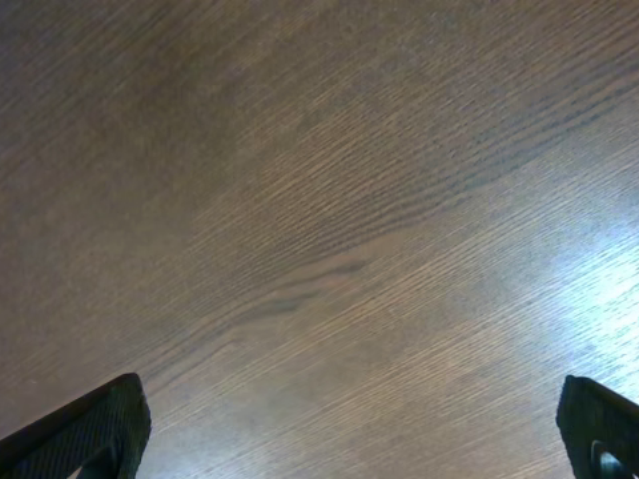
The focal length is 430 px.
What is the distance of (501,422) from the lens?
278 mm

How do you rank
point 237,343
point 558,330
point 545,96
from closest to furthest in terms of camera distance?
point 545,96 → point 558,330 → point 237,343

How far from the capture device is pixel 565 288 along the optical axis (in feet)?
0.82

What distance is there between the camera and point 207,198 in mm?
275

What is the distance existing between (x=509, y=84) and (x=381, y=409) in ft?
0.72

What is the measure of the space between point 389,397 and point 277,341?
84 mm

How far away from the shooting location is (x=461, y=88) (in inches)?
9.27

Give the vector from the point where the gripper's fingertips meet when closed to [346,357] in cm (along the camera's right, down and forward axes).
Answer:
(1.0, 4.3, 19.0)

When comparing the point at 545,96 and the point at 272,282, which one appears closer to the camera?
the point at 545,96

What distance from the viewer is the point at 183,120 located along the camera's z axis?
26.6 centimetres

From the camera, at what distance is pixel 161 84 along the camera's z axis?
0.26 meters

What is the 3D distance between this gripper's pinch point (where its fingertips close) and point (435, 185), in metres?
0.18

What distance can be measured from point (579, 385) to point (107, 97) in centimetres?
28.4

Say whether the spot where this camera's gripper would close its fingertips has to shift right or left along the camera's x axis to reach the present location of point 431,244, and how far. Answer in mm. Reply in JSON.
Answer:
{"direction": "right", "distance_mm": 61}

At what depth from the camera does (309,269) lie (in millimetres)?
275

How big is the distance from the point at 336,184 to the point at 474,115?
0.292 feet

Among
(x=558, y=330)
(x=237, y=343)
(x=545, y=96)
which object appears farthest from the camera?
(x=237, y=343)

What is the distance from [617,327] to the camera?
251 millimetres

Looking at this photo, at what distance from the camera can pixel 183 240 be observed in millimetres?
284

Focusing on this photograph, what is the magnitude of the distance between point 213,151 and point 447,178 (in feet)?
0.46

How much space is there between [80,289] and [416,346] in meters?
0.23

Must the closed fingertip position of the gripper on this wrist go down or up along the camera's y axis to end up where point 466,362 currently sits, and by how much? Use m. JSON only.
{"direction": "down", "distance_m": 0.045}

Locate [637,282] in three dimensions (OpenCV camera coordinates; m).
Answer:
(0.191, 0.026, 0.243)

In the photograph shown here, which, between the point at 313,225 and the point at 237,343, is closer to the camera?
the point at 313,225

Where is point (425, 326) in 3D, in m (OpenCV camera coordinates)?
(0.068, 0.056, 0.271)

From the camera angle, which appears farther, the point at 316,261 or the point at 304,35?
the point at 316,261

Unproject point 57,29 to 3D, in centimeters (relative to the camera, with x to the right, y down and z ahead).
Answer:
(-15.3, -12.3, 26.5)
